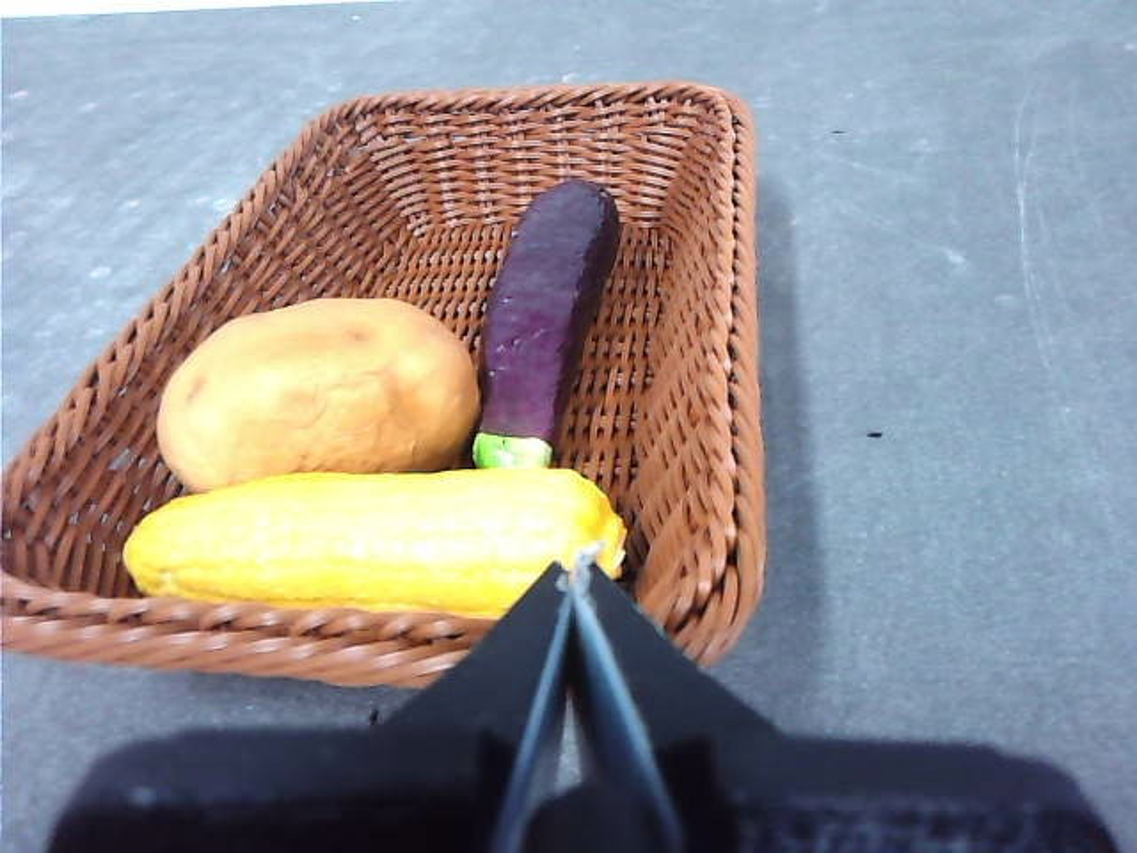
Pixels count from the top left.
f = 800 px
In the OpenGL convention, where the camera looks down the negative z axis, which object has the more negative z value, the eggplant at (558, 262) or the yellow corn cob at (452, 541)?
=> the eggplant
Suppose a robot must pull the brown wicker basket at (393, 199), not push it, so it lines up with the image centre. Which side of the brown wicker basket at (393, 199) should the gripper hold, right or left?
=> right
For someone opposite the camera, to bring the brown potato at (357, 386) closer to the eggplant at (558, 262), should I say move it to your right or left?
=> left
Which side of the brown wicker basket at (393, 199) do I nudge, right or left, so it ends up farther from the middle of the image?
=> right
